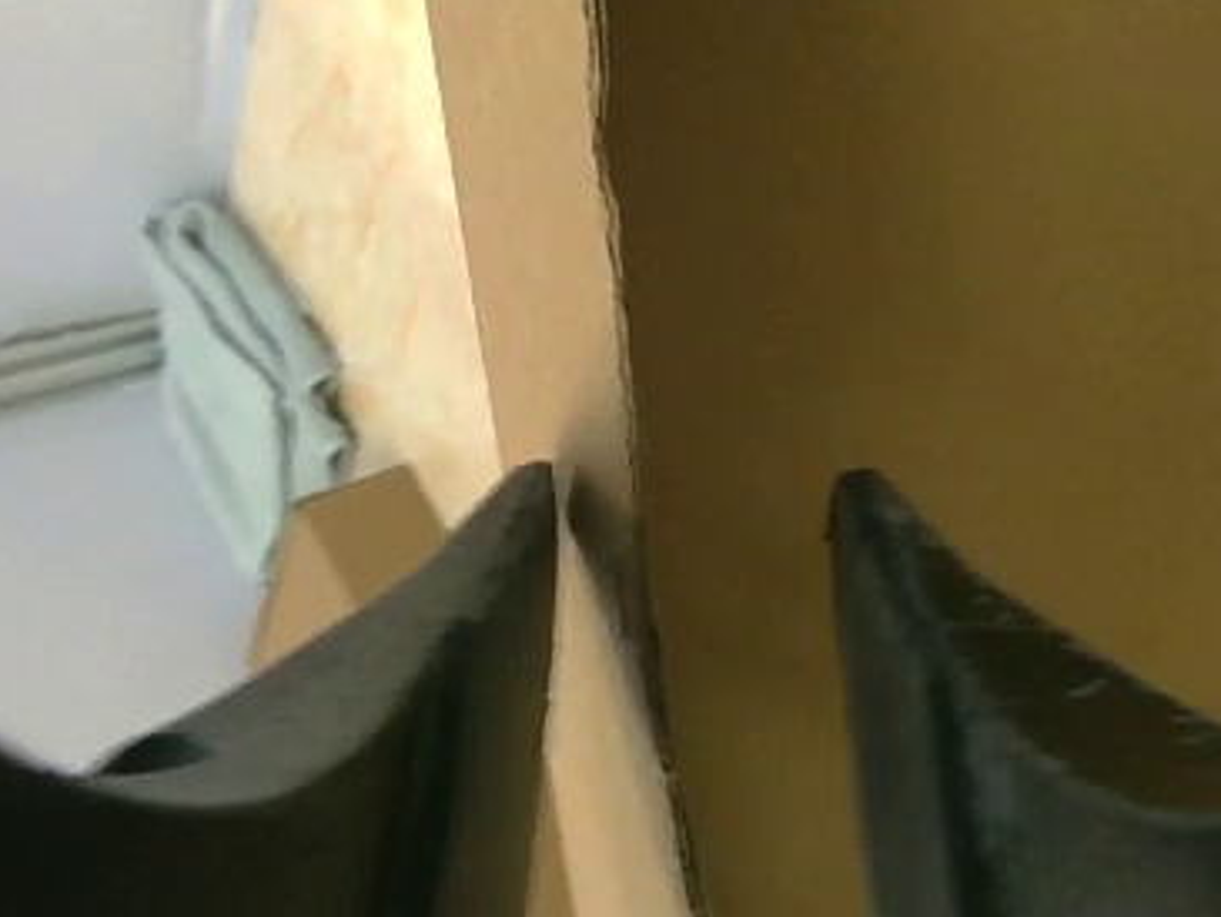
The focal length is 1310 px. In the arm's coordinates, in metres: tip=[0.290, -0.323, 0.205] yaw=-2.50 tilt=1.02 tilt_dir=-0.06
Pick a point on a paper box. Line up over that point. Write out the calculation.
Paper box: at (1021, 369)
Spot straight below the gripper: (711, 501)
Offset right in the picture ~ -0.017 m, after correcting for the viewing angle (in raw pixels, the point is right of the landing spot)
Offset up in the picture ~ -0.005 m, after correcting for the viewing angle (in raw pixels, the point is above the landing spot)
Picture right, in the arm's axes = (cos(yaw), sin(yaw)) = (cos(-2.50), sin(-2.50)) = (-0.801, -0.598)
Picture up, in the arm's axes = (-sin(yaw), cos(yaw)) = (0.598, -0.801)
Move = offset right * picture right + offset up * picture up = -0.017 * (-0.801, -0.598) + (-0.005) * (0.598, -0.801) = (0.011, 0.014) m
Goal = tip + move = (0.290, -0.323) + (0.011, 0.014) = (0.301, -0.309) m
Length of the move = sqrt(0.011**2 + 0.014**2) = 0.018 m
Lined up already (within 0.02 m)? 0.018 < 0.02, so yes
